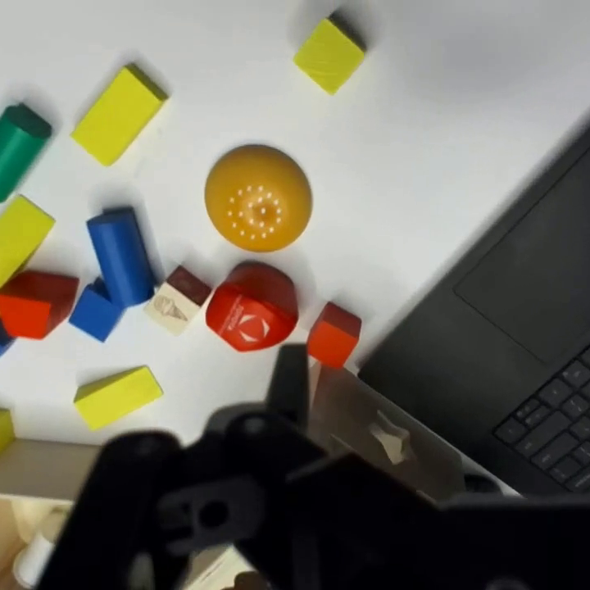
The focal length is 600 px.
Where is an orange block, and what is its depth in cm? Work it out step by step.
Position in the image: (35, 296)
Edges: (28, 338), (39, 271)
Span in the image = √((39 − 28)² + (338 − 271)²) = 68 px
Real span ≈ 4.8 cm
Distance = focal length × real span / span in the image = 600 × 4.8 / 68 = 42.4 cm
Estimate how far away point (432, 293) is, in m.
0.412
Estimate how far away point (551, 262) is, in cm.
39.8
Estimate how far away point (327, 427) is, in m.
0.366
